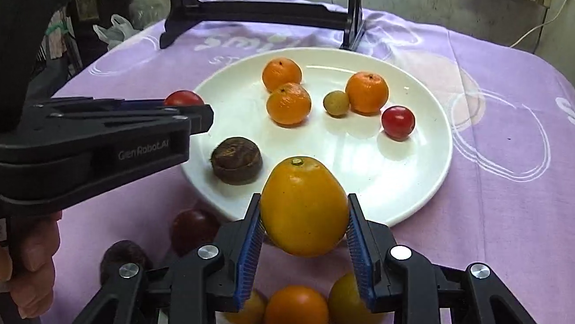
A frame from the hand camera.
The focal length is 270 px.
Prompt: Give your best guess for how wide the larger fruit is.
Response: ~0.035 metres.

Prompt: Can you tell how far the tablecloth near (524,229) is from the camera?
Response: ~0.168 metres.

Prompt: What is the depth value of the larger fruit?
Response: ~0.095 metres.

